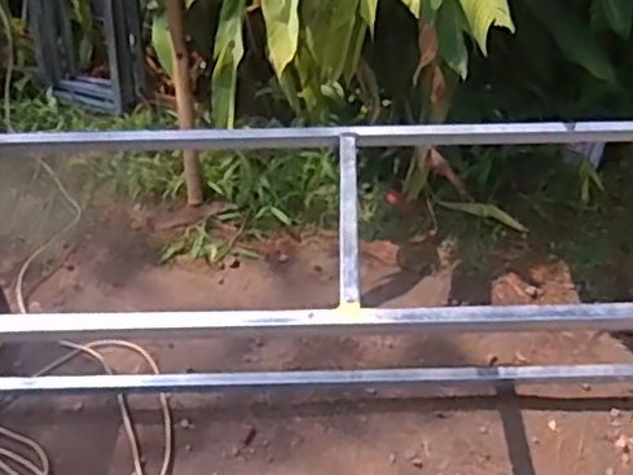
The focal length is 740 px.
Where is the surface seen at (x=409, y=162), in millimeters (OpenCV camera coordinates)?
(295, -237, 2291)

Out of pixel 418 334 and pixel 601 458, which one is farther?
pixel 418 334

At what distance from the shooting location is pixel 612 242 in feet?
7.141

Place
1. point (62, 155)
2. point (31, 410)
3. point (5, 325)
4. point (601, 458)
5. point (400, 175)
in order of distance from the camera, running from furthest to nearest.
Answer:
point (62, 155) > point (400, 175) > point (31, 410) > point (601, 458) > point (5, 325)

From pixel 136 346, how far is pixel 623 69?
1.690 m

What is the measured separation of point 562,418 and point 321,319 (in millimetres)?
815

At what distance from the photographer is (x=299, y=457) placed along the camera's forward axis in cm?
170.0

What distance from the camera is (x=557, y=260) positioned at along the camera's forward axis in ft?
6.892

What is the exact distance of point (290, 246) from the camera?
7.321 feet

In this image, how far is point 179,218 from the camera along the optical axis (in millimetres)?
2351

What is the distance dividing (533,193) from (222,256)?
100.9 centimetres

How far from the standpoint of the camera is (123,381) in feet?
6.295

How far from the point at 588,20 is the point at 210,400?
1523mm

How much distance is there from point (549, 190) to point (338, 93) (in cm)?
74.5

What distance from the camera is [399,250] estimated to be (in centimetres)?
220.2

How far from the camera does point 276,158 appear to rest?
2.404m

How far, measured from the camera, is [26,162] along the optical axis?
2.647 m

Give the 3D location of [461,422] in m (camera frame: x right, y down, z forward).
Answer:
(0.344, 0.435, 1.735)

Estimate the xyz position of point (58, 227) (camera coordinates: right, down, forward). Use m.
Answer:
(-0.797, -0.035, 2.341)

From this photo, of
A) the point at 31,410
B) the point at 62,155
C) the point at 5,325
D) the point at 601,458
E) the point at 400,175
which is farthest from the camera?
the point at 62,155

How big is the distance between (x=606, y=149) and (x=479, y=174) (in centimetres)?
42.7

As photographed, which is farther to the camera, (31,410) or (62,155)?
(62,155)
